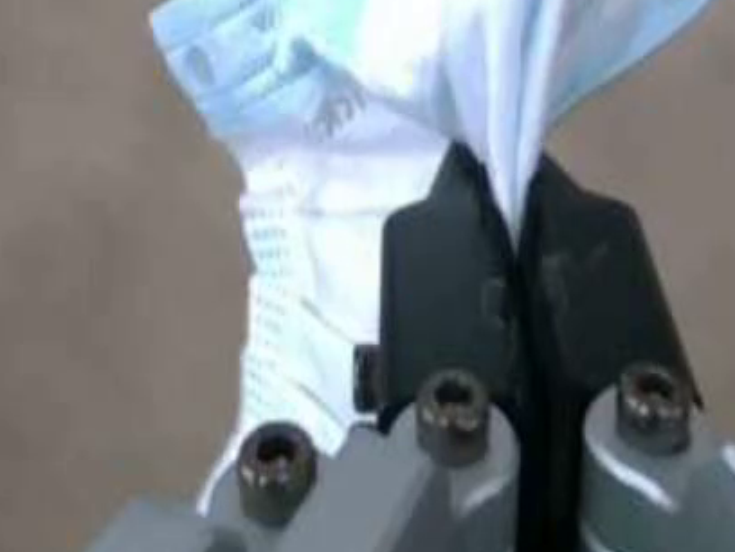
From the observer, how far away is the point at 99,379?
2.136 feet

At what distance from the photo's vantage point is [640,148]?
626 millimetres

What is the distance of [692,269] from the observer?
0.57m

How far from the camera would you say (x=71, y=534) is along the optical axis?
61.4 cm

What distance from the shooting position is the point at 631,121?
2.091 ft
